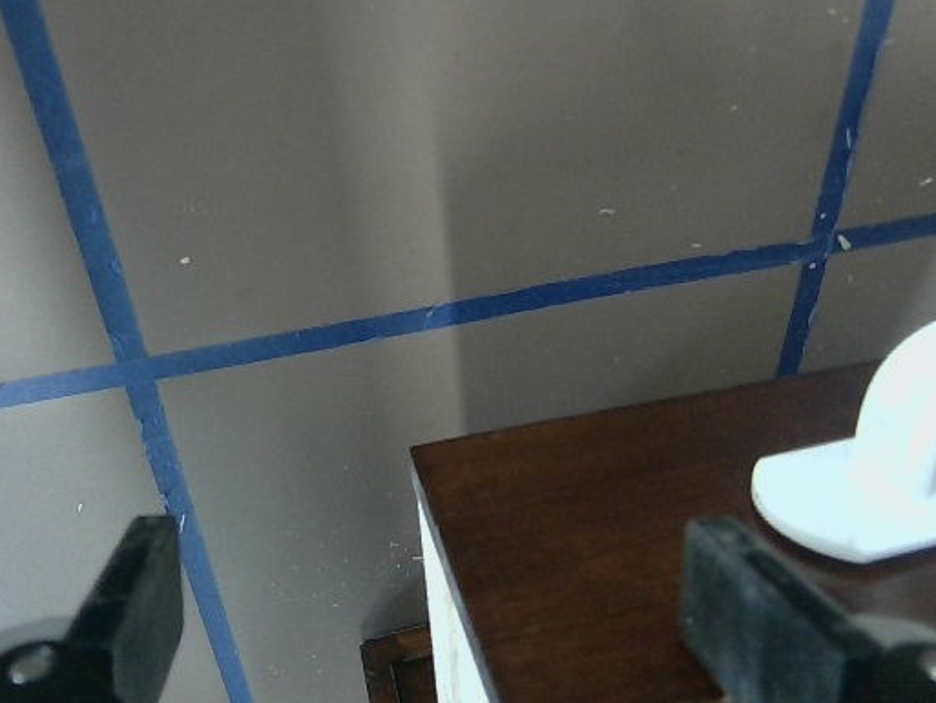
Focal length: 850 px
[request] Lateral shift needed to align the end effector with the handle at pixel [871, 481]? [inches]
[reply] 3.5 in right to line up with the handle at pixel [871, 481].
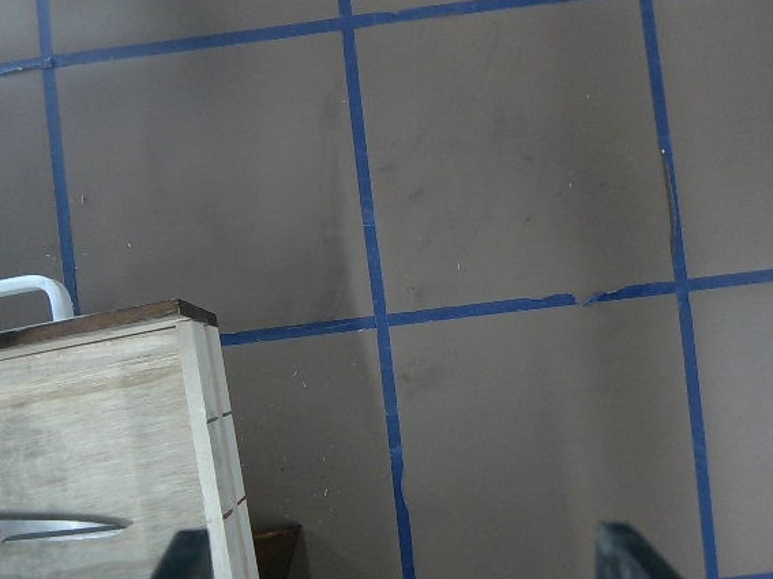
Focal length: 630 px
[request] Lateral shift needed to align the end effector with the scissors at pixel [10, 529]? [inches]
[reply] 8.3 in left to line up with the scissors at pixel [10, 529].
